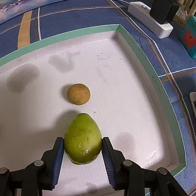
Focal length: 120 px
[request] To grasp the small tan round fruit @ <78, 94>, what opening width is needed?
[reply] approx. 2.8 centimeters
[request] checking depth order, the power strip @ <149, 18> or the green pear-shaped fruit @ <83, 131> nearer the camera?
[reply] the green pear-shaped fruit
